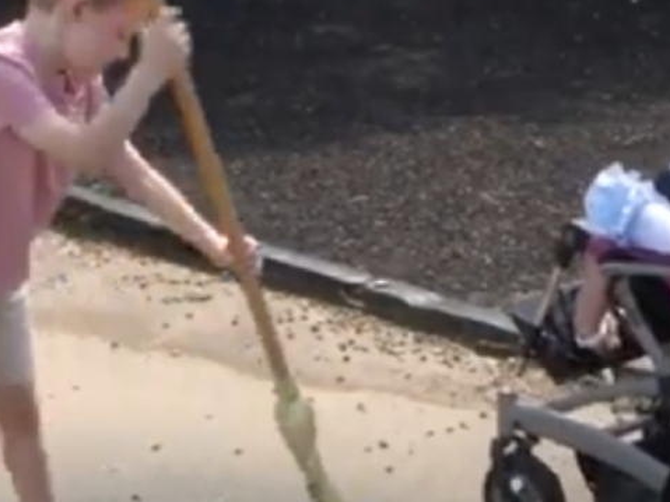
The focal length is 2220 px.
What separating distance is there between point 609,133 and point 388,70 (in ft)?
4.64

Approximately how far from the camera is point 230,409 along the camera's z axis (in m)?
5.44

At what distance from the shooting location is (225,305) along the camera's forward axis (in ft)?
20.5

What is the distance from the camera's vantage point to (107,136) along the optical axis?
12.5 ft

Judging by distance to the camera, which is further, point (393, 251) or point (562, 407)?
point (393, 251)

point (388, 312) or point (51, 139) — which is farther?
point (388, 312)

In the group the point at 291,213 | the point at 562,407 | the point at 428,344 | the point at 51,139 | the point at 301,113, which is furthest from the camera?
the point at 301,113

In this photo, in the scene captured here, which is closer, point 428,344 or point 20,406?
point 20,406

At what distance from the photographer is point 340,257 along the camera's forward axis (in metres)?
6.69

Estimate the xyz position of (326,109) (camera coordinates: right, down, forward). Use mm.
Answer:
(-33, -557, 8761)

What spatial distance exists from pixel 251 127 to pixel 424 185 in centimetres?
107

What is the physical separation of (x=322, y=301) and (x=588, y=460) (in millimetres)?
1829

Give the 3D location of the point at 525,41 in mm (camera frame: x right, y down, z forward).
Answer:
(872, -962, 10168)

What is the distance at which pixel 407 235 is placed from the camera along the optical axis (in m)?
6.97

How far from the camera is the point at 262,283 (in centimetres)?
642

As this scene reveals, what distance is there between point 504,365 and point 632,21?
5226mm

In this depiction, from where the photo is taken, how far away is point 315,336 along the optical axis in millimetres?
5992

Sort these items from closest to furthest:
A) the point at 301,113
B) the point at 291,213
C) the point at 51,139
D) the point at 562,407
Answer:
the point at 51,139
the point at 562,407
the point at 291,213
the point at 301,113

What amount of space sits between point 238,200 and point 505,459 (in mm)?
2851

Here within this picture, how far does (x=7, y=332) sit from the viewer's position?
14.1 feet

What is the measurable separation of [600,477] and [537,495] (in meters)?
0.14

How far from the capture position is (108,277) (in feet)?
21.4

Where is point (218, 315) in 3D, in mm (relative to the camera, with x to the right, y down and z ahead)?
(-320, 177, 6156)
